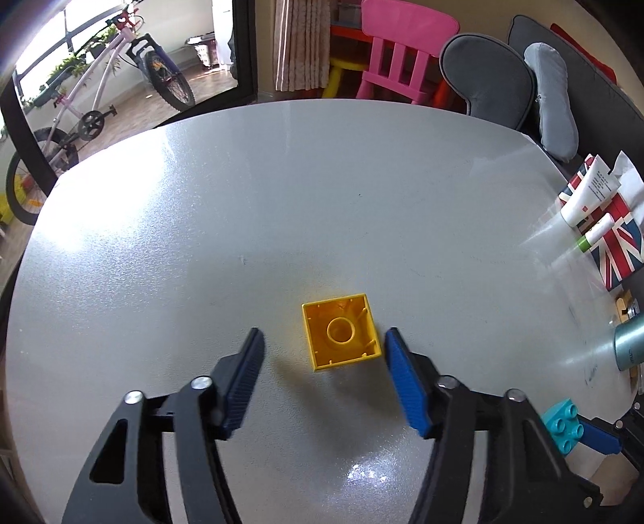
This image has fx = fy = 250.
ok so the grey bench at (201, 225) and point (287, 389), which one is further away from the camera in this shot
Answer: The grey bench at (201, 225) is further away.
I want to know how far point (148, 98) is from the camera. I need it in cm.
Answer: Around 122.3 cm.
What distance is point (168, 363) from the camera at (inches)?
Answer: It's 4.6 in away.
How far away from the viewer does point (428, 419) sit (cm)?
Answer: Looks like 6.3 cm.
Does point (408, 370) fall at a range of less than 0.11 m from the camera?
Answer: yes
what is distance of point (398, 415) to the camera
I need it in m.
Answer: That's 0.114 m.
